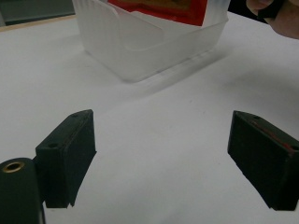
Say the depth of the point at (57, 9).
Estimated at 1.57 m.
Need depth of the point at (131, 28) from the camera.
I'd say 0.29 m.
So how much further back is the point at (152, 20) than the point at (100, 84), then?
Just about 0.09 m.
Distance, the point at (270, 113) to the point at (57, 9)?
Just about 1.78 m.
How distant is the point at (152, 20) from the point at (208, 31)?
Looks like 0.10 m.
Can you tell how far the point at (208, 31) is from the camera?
Depth: 0.32 m.
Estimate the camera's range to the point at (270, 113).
The depth is 0.26 m.
